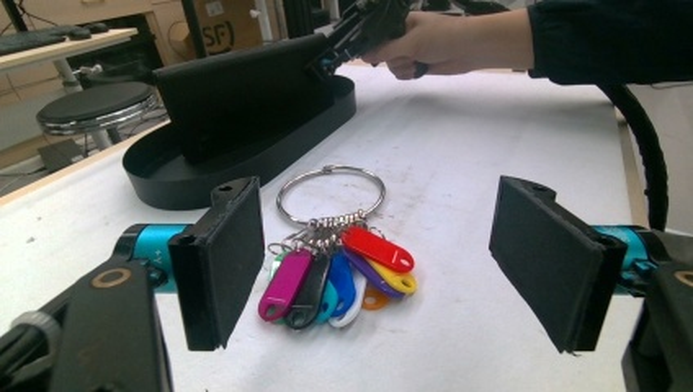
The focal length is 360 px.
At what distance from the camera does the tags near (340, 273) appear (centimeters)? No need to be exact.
about 20 cm
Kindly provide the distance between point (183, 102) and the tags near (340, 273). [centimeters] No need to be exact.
about 24 cm
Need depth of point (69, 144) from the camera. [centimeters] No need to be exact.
about 192 cm
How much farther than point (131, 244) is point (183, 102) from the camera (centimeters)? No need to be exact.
about 25 cm
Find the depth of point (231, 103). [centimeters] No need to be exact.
about 36 cm
